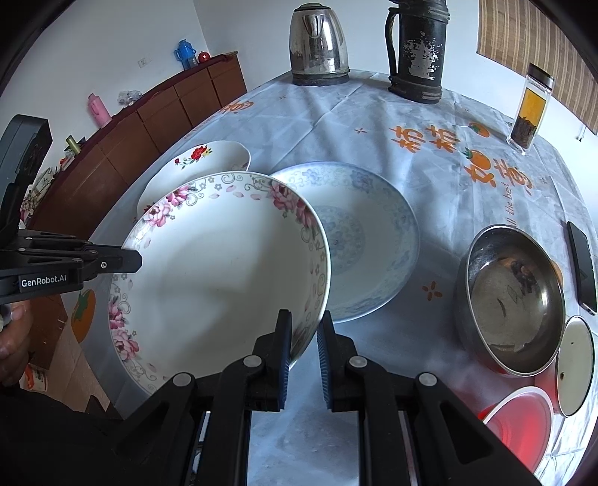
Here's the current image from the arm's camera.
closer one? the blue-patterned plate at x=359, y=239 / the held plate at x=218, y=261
The held plate
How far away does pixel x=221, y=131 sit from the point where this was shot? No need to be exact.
Approx. 394 mm
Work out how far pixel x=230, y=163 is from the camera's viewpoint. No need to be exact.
Approx. 298 mm
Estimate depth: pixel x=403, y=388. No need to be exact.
Approx. 65 mm
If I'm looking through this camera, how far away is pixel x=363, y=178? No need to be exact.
Approx. 231 mm
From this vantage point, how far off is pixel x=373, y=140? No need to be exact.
Approx. 309 mm
